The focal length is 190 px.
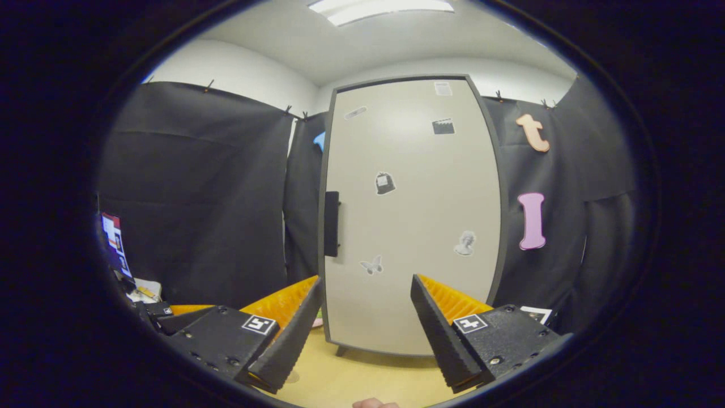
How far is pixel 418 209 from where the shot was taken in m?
0.318

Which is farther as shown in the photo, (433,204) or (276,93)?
(276,93)

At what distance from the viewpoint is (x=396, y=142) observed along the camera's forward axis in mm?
343

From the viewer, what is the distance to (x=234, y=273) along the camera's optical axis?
0.733 meters

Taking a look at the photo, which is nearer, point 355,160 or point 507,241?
point 507,241

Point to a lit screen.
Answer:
(116, 243)

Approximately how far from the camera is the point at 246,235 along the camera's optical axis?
0.820 meters

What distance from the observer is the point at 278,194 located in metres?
1.056

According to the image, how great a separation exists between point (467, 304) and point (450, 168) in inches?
11.02

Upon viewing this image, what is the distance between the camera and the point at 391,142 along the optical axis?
34.7cm

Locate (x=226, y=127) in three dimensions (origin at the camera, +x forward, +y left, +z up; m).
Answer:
(0.699, 0.771, 0.518)

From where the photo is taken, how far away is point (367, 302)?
33.8cm

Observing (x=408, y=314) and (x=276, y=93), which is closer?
(x=408, y=314)

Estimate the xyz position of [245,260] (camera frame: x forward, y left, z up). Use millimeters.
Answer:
(809, 655, -328)

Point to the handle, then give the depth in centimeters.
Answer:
(331, 224), 35.1 centimeters

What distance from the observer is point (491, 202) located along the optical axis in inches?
10.42

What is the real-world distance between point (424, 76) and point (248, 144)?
987mm

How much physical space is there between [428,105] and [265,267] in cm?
115.8

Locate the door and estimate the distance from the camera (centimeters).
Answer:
(408, 226), 32.3 centimeters

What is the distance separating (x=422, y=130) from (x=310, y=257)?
37.49 inches
